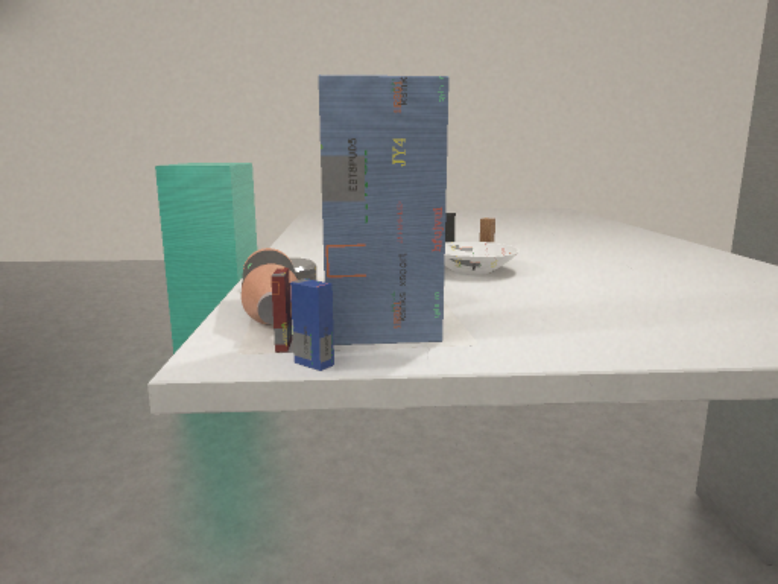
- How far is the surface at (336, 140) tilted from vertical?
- 0 degrees
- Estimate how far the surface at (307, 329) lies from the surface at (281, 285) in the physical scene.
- 2 in
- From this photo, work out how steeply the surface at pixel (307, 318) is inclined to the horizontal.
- 90 degrees
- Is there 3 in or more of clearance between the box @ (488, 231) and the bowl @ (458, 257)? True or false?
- True
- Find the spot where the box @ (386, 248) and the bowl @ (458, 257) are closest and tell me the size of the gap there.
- 9 in
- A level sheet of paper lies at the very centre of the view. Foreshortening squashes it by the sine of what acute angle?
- 14 degrees
